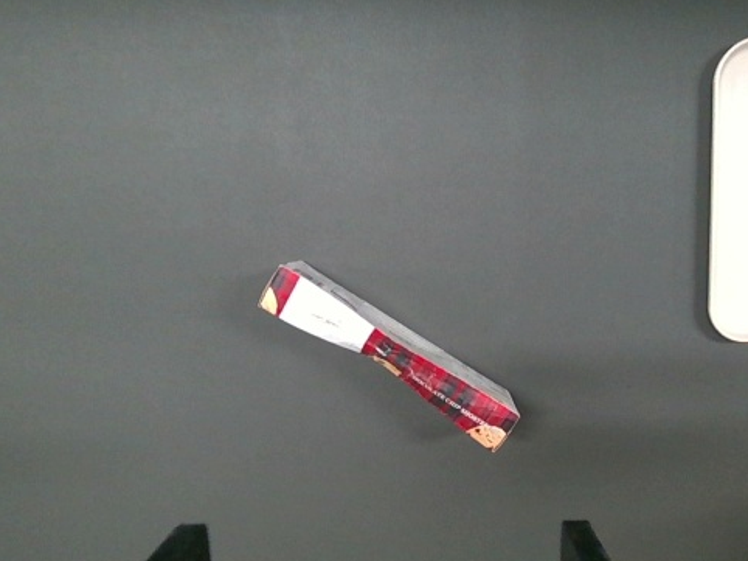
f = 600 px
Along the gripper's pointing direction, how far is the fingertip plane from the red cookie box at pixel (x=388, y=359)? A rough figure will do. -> Approx. 0.33 metres.
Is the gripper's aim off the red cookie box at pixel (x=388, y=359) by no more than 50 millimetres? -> Yep.
